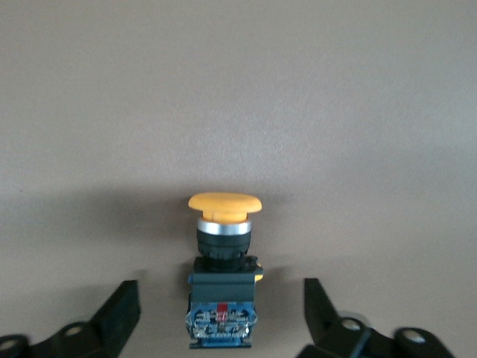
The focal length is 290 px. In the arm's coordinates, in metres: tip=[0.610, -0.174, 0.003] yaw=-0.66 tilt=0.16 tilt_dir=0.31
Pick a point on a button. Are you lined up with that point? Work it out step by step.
Button: pixel (223, 261)
Where the gripper would land: (221, 285)
Gap right in the image ≈ 0.001 m
Gap up in the image ≈ 0.017 m
Image right, in the arm's axes = (cos(yaw), sin(yaw)) = (cos(-0.66), sin(-0.66)) = (0.790, -0.613)
Image up, in the arm's axes = (-sin(yaw), cos(yaw)) = (0.613, 0.790)
Move = gap right · image right + gap up · image up = 0.001 · (0.790, -0.613) + 0.017 · (0.613, 0.790) = (0.011, 0.013) m
New position = tip + move = (0.610, -0.174) + (0.011, 0.013) = (0.621, -0.161) m
Length of the move = √(0.011² + 0.013²) = 0.017 m
Lined up (within 0.02 m)? 0.017 < 0.02, so yes
